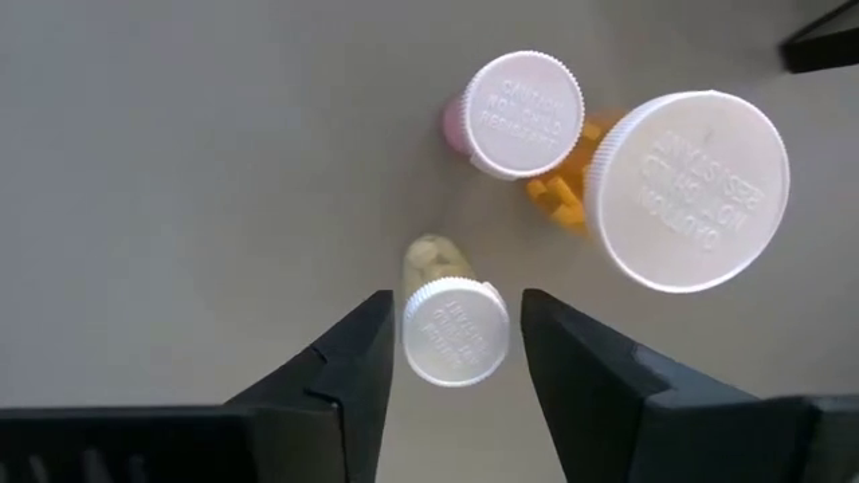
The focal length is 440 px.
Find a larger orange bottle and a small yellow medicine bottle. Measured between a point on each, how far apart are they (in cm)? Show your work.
Larger orange bottle: pixel (685, 188), depth: about 9.4 cm
Small yellow medicine bottle: pixel (454, 326), depth: about 9.9 cm
Gap across the image: about 5.8 cm
Depth gap = 9.9 - 9.4 = 0.5 cm
Total distance = sqrt(gap across the image^2 + depth gap^2) = sqrt(5.8^2 + 0.5^2) = 5.8 cm
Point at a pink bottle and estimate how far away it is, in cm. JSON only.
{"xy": [521, 97], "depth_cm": 9.1}
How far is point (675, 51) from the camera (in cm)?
15.3
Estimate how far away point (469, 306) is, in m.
0.099
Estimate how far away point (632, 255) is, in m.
0.097
